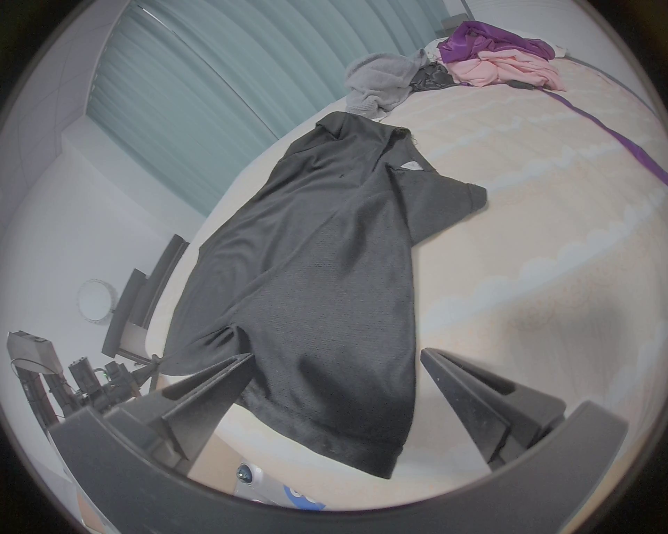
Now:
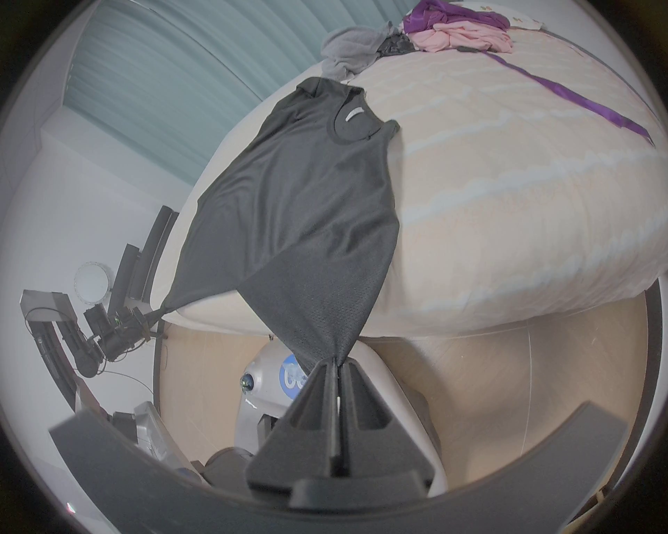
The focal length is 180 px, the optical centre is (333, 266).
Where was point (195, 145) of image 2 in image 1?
[210, 178]
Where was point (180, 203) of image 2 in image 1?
[190, 236]
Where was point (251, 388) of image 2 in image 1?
[249, 481]
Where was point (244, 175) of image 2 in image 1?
[245, 237]
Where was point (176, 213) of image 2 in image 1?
[186, 244]
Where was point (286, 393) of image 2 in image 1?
[291, 499]
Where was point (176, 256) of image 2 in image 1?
[172, 309]
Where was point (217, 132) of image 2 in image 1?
[233, 168]
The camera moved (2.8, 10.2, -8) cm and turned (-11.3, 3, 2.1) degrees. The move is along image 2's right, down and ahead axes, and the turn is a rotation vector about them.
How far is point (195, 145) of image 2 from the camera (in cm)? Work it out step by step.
Same point in image 1: (210, 178)
Lens distortion: too large to triangulate
Depth ≈ 147.0 cm
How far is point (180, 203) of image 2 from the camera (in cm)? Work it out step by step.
Same point in image 1: (190, 236)
Lens distortion: too large to triangulate
Depth ≈ 187.8 cm
